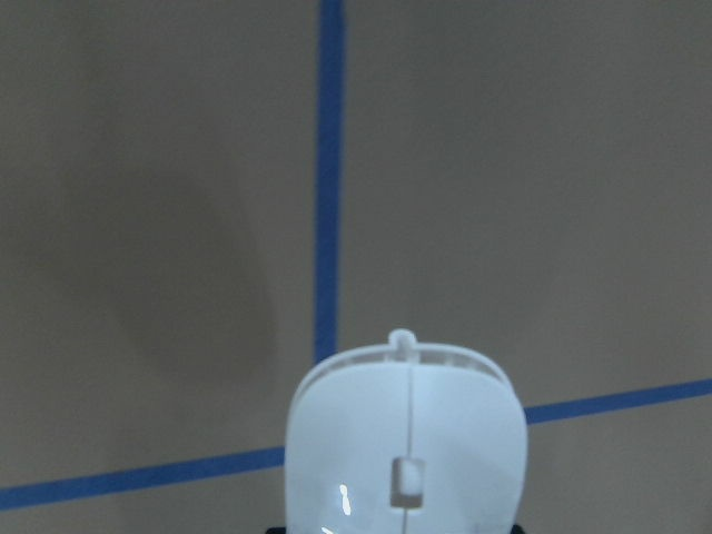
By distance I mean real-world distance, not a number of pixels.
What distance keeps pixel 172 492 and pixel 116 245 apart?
0.108m

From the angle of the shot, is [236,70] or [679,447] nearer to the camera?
[236,70]

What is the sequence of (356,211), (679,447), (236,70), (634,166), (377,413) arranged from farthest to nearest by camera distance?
(679,447)
(634,166)
(356,211)
(236,70)
(377,413)

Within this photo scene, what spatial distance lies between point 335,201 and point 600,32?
0.128m

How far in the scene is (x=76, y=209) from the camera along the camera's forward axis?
17.9cm

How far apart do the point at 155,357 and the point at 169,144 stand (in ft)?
0.263

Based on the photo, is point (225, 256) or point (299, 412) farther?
point (225, 256)

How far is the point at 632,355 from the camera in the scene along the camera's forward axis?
26.3cm

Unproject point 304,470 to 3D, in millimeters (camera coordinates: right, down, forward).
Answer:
(-13, 51, 131)

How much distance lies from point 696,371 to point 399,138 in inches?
8.46

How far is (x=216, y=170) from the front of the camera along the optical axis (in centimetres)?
18.3

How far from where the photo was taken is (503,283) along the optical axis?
228 millimetres

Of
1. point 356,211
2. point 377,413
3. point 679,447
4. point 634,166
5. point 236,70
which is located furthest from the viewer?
point 679,447

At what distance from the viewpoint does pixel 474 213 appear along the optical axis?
21.4 centimetres

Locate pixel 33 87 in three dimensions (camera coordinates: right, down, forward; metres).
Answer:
(-0.102, -0.057, 0.162)

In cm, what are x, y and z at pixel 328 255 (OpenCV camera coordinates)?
(-1.1, -0.6, 20.7)

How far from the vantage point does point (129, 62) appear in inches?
6.70

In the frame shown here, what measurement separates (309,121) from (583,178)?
4.78 inches

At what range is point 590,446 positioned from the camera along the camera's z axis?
27.0 cm

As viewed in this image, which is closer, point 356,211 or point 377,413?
point 377,413

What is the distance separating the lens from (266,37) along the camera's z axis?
0.176m

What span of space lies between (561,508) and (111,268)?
0.831 feet

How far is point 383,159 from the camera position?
0.648 ft
